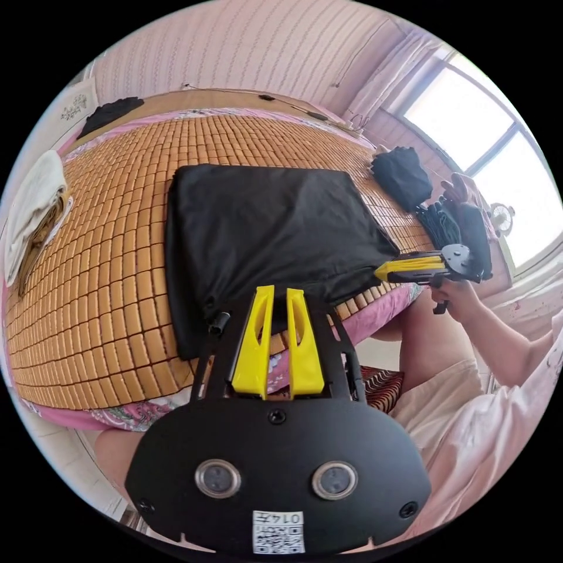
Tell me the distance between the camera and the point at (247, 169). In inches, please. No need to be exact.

14 inches

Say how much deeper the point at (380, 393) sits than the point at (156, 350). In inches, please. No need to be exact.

4 inches

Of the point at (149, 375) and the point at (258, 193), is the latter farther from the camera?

yes

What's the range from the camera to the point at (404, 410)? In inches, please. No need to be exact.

8 inches

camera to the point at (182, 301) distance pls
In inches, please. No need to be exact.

8 inches

